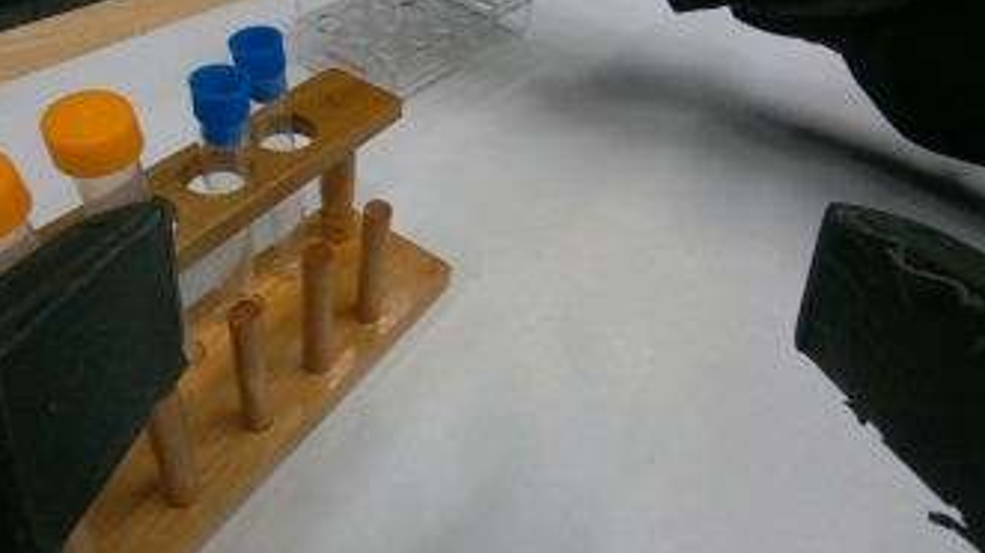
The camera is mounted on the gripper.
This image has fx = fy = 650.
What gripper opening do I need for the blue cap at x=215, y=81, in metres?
0.014 m
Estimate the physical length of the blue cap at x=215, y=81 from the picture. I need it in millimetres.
21 mm
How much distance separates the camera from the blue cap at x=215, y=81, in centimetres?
17.9 cm
